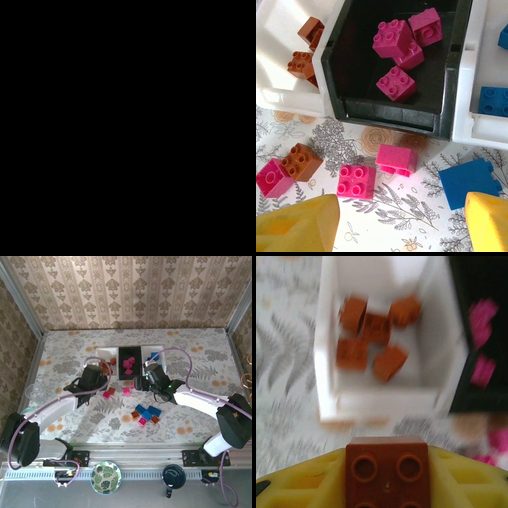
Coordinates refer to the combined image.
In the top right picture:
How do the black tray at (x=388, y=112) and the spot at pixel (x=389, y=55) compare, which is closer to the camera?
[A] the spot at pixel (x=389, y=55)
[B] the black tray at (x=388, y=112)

[B]

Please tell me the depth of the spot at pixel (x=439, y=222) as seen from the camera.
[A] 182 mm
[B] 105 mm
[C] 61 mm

[A]

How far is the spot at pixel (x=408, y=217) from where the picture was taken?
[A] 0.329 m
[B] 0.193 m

[B]

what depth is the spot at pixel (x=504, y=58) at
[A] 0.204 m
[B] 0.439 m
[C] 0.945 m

[A]

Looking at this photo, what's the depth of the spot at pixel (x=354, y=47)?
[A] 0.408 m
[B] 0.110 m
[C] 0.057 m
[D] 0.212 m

[D]

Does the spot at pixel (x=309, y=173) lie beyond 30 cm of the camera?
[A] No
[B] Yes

[A]

